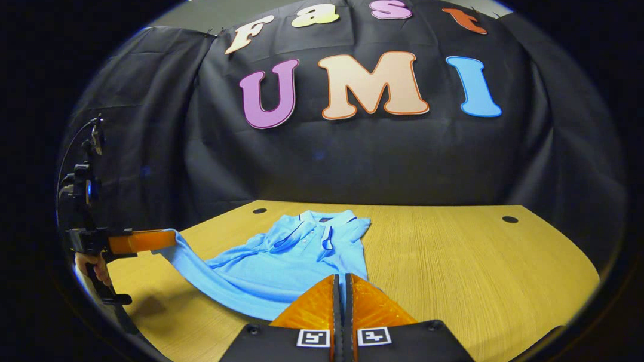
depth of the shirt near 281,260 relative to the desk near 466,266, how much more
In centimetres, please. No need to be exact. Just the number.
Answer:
10
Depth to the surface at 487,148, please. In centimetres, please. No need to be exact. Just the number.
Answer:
46
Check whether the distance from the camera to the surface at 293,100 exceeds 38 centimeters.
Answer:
Yep
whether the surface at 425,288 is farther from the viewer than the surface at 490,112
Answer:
Nope
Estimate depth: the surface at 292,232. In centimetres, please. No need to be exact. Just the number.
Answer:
45
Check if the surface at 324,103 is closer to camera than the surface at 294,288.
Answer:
Nope
